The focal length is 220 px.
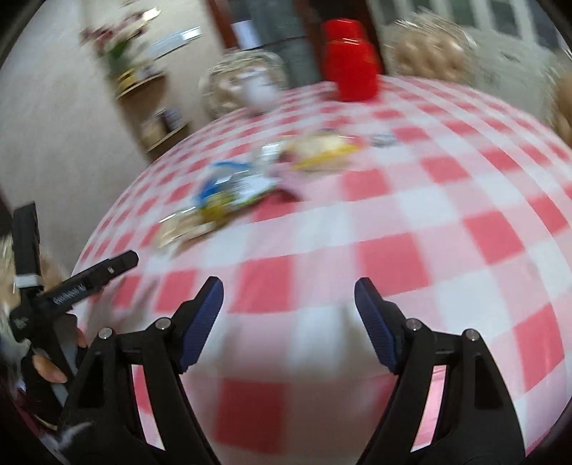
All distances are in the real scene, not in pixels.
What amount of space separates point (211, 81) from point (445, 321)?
58.54 inches

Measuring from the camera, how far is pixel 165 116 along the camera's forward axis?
0.97 meters

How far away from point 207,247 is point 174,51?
55.34 inches

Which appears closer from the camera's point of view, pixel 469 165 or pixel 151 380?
pixel 151 380

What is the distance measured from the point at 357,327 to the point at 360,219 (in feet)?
0.34

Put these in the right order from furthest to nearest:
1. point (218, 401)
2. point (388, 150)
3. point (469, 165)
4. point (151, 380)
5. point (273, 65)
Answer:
point (273, 65) > point (388, 150) > point (469, 165) > point (218, 401) > point (151, 380)

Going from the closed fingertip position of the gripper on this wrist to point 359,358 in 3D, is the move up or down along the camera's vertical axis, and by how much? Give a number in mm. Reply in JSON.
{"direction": "down", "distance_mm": 50}

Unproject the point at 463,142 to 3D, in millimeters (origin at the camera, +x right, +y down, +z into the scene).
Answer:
(272, -127, 243)

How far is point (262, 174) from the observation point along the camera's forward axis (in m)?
0.27

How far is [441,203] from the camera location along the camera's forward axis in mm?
183

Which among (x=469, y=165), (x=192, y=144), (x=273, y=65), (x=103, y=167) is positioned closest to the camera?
(x=469, y=165)

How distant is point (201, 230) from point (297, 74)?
172.6cm

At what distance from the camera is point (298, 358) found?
0.427 feet

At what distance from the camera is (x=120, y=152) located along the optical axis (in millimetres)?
807

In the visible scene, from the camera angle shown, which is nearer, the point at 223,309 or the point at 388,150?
the point at 223,309

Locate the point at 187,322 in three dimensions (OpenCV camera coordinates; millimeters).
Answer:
(-40, 39, 75)

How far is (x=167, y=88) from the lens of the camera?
100.9 centimetres

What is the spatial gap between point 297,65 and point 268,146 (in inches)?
63.79

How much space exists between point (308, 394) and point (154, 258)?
26.2 cm

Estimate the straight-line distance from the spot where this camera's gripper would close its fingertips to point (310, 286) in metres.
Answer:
0.05

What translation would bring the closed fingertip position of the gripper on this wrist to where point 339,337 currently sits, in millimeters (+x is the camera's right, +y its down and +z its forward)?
(34, 40, 4)

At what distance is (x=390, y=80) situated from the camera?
609 mm

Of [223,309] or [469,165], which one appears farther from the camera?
[469,165]

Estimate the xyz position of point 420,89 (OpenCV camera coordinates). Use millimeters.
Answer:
(389, -394, 469)

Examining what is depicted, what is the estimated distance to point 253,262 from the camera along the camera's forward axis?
8.20 inches

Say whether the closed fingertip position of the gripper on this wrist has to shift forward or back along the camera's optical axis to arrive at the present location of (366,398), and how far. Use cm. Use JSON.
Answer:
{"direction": "back", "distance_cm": 3.3}

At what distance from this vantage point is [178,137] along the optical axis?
3.789 ft
